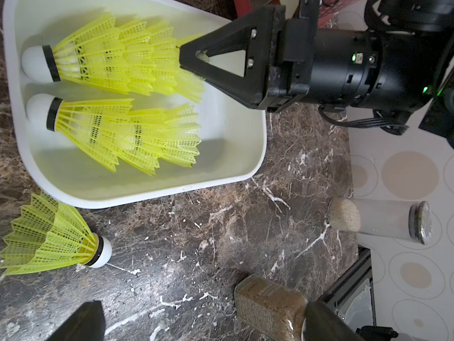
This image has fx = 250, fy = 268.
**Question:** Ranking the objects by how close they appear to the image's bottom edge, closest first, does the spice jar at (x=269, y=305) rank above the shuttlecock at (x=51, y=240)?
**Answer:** Yes

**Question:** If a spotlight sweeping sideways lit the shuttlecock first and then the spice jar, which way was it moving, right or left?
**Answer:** Right

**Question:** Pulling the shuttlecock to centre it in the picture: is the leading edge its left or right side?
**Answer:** Right

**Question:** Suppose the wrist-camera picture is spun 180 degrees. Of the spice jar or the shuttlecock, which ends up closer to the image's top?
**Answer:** The spice jar

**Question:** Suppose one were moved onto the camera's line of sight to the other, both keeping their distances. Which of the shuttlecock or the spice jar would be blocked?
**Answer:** The spice jar

